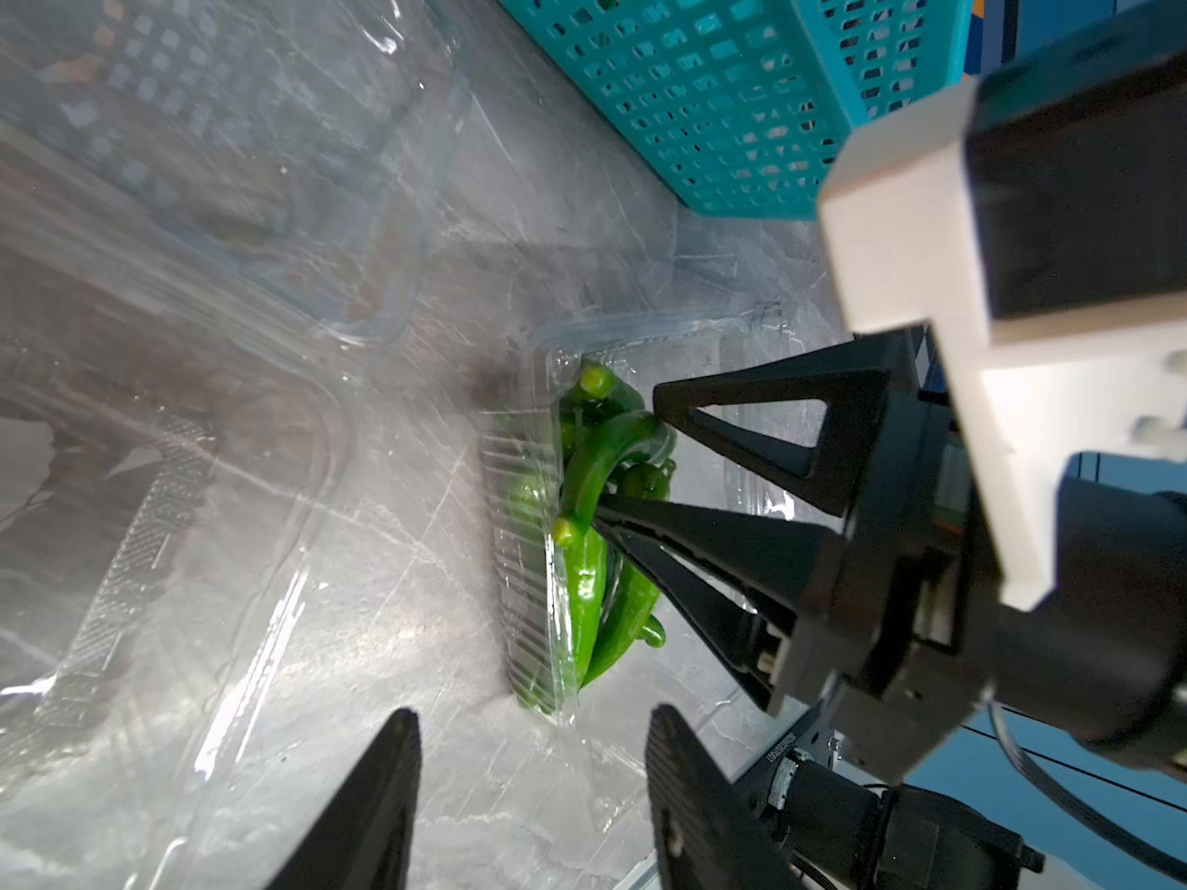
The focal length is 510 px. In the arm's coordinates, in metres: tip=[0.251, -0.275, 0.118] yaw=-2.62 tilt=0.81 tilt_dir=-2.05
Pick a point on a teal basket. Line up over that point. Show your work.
Teal basket: at (738, 89)
Spot straight below the gripper: (337, 592)
Gap right in the picture ≈ 0.117 m
Gap up in the picture ≈ 0.163 m
Picture right, in the arm's axes = (cos(yaw), sin(yaw)) = (cos(-2.62), sin(-2.62)) = (-0.867, -0.498)
Picture up, in the arm's axes = (-sin(yaw), cos(yaw)) = (0.498, -0.867)
Move = gap right × picture right + gap up × picture up = 0.117 × (-0.867, -0.498) + 0.163 × (0.498, -0.867) = (-0.020, -0.200) m
Goal = tip + move = (0.251, -0.275) + (-0.020, -0.200) = (0.231, -0.475) m
Length of the move = √((-0.020)² + (-0.200)²) = 0.201 m
Lined up before moving (within 0.02 m)? 0.201 ≥ 0.02, so no
